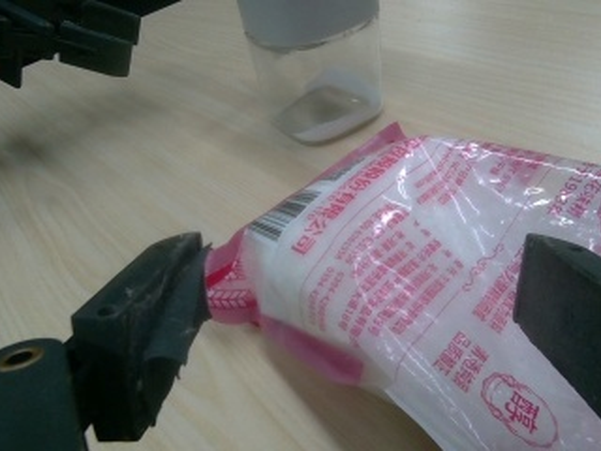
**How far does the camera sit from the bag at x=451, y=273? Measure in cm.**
About 13.2 centimeters

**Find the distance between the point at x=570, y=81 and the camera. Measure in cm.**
About 27.3 centimeters

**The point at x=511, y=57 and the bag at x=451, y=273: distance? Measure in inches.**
About 10.2 inches

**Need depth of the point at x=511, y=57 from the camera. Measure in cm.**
About 31.0 centimeters

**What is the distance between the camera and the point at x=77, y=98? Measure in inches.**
About 15.8 inches

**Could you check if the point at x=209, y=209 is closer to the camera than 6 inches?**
No

